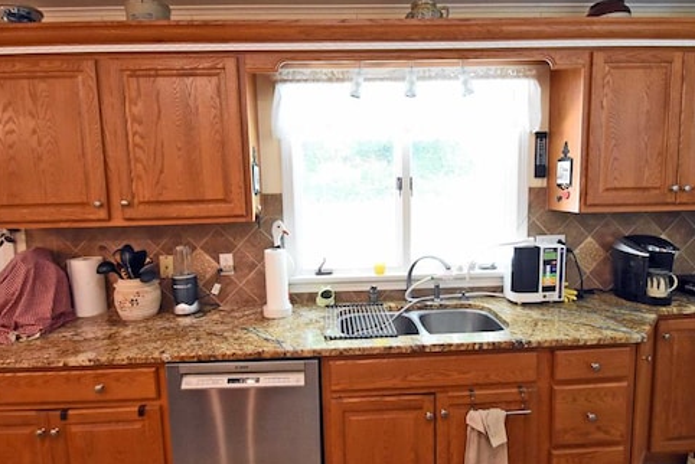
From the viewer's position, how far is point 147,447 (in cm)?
169

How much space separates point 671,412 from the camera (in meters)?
1.99

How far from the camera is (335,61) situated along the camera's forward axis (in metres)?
1.83

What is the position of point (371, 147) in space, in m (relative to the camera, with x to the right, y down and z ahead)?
(0.14, -0.48, 2.25)

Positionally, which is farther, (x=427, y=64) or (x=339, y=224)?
(x=339, y=224)

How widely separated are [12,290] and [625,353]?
9.04 ft

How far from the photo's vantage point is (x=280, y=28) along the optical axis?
174cm

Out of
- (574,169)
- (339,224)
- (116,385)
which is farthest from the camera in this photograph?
(339,224)

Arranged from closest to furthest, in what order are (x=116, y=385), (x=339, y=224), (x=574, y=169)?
(x=116, y=385) → (x=574, y=169) → (x=339, y=224)

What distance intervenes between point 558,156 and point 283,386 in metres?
1.80

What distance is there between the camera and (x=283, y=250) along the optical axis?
2.01 metres

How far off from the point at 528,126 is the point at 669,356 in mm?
1360

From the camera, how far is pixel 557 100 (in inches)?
82.4

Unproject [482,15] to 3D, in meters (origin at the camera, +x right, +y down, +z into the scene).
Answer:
(0.73, -1.18, 2.11)

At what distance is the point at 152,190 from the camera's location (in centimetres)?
187

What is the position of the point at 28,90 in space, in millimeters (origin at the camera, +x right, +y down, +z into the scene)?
(-1402, -627, 1788)

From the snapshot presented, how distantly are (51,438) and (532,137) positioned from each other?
2.68 m

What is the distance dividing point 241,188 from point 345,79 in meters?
0.76

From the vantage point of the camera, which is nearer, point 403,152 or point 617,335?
point 617,335

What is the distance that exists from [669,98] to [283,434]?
234cm

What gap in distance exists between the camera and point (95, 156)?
1.83m

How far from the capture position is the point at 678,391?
198 centimetres

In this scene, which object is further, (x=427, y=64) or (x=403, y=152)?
(x=403, y=152)
